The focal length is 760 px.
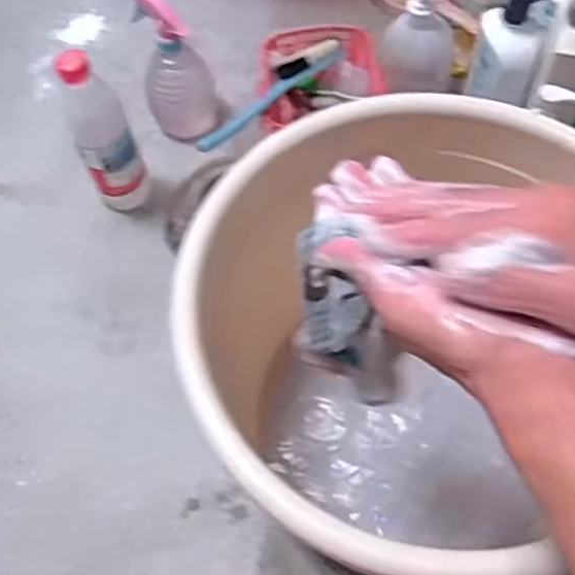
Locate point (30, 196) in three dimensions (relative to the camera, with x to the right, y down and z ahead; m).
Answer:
(-0.311, -0.110, 0.894)

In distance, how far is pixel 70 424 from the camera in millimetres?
763

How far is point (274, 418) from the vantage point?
2.227 feet

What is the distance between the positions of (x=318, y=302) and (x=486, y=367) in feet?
0.328

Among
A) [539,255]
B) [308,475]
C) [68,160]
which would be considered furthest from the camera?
[68,160]

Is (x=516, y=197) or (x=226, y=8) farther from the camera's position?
(x=226, y=8)

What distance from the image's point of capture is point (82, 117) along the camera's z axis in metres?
0.776

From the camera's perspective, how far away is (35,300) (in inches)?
32.37

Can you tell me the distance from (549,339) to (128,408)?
53.3 centimetres

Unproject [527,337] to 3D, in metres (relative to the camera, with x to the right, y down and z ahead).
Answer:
(0.099, 0.020, 0.321)

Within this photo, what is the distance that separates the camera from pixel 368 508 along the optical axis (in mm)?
642

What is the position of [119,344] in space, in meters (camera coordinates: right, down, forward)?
(-0.179, 0.060, 0.799)

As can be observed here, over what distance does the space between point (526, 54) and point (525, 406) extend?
0.606 m

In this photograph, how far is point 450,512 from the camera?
637 millimetres

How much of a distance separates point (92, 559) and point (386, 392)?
0.412 m

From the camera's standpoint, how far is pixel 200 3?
1.021 metres

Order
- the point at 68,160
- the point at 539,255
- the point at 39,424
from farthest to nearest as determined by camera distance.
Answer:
the point at 68,160 → the point at 39,424 → the point at 539,255

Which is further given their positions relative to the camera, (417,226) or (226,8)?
(226,8)

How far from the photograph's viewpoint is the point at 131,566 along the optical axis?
0.693m

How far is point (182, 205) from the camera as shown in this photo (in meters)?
0.870

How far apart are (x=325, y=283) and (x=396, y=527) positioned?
323mm

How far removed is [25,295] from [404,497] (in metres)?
0.456

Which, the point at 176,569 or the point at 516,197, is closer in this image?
the point at 516,197
